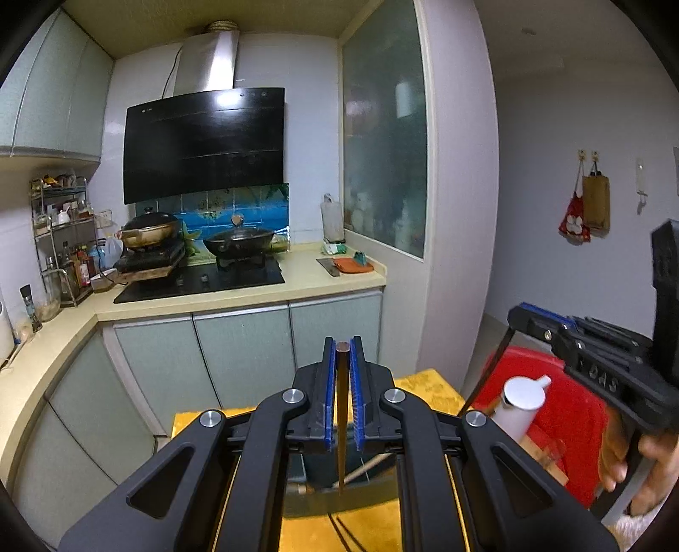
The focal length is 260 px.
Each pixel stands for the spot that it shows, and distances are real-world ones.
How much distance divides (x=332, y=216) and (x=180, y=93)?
1077 millimetres

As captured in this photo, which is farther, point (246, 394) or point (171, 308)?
point (246, 394)

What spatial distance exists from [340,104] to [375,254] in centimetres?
92.0

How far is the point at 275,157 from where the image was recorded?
1.14 meters

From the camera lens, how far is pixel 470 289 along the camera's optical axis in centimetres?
86.0

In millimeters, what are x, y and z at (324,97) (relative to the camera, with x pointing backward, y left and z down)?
(-1218, 82, -1044)

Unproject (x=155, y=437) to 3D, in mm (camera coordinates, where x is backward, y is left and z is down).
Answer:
(-930, 955, 814)

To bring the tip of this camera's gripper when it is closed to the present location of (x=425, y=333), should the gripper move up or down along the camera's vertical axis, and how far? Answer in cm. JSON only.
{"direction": "down", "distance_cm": 13.9}

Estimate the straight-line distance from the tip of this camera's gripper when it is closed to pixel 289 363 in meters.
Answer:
0.96

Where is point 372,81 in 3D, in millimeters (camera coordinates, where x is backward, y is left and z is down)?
(-895, -149, -880)

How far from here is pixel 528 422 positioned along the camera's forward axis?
0.49 m

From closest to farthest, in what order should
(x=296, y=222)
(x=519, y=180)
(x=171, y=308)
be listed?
(x=171, y=308) → (x=296, y=222) → (x=519, y=180)

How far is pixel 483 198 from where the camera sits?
2.484 feet

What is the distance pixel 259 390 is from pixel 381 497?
0.84 meters

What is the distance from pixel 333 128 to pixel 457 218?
0.95 m

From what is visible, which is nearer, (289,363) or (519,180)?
(289,363)

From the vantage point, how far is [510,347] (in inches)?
27.91

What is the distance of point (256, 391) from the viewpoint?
3.325 feet

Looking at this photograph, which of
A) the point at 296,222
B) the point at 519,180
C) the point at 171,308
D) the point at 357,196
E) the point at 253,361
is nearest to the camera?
the point at 171,308

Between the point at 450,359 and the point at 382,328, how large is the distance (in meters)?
0.33

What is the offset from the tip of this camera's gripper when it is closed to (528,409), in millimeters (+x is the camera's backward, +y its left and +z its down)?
(-346, -485, 292)

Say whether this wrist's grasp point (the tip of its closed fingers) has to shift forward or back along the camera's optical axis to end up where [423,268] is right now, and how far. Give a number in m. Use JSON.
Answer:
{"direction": "forward", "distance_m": 0.667}

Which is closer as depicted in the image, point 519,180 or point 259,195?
point 259,195

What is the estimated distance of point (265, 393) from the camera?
1031mm

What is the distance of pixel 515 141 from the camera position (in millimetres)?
1480

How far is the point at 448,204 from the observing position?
2.347ft

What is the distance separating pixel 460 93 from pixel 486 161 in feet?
0.81
